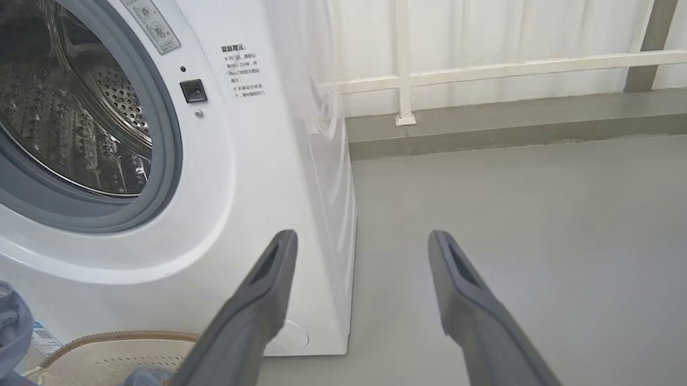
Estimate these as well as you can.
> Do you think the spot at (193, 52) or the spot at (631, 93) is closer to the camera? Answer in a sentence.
The nearer one is the spot at (193, 52).
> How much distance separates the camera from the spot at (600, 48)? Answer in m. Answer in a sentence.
That's 1.023m.
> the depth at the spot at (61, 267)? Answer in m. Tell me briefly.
0.478m from the camera.
